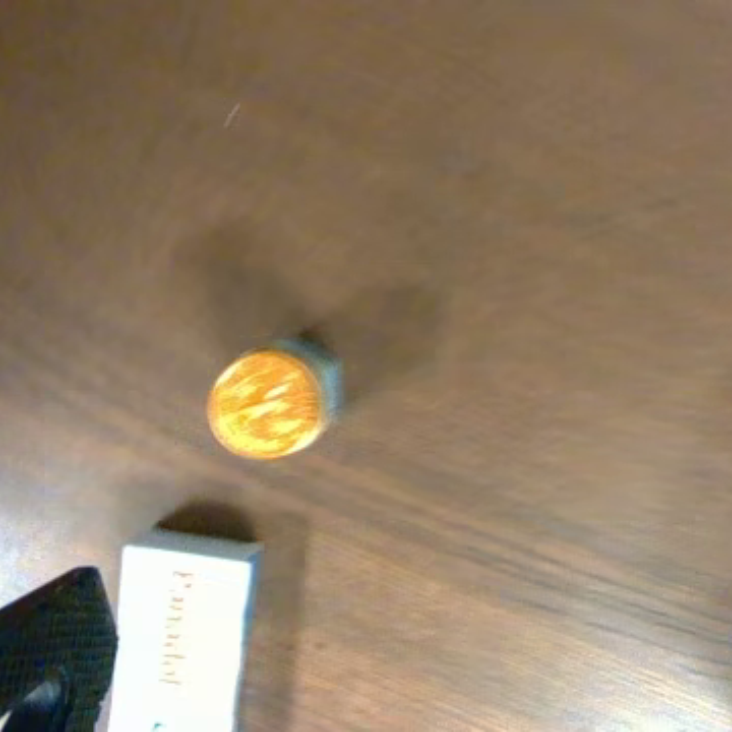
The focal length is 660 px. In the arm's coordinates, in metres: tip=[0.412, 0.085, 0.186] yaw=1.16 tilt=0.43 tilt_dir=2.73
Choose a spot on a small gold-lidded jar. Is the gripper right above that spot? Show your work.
Small gold-lidded jar: pixel (275, 395)
Going straight down, the gripper lands at: (433, 431)
Error right in the image: about -0.056 m
Error up in the image: about 0.019 m
Image right, in the arm's axes = (cos(yaw), sin(yaw)) = (cos(1.16), sin(1.16)) = (0.399, 0.917)
Image up, in the arm's axes = (-sin(yaw), cos(yaw)) = (-0.917, 0.399)
Move = error right * image right + error up * image up = -0.056 * (0.399, 0.917) + 0.019 * (-0.917, 0.399) = (-0.040, -0.044) m
Goal = tip + move = (0.412, 0.085) + (-0.040, -0.044) = (0.372, 0.041) m
Length of the move = sqrt((-0.040)^2 + (-0.044)^2) = 0.059 m
Lined up (within 0.02 m)? 0.059 >= 0.02, so no
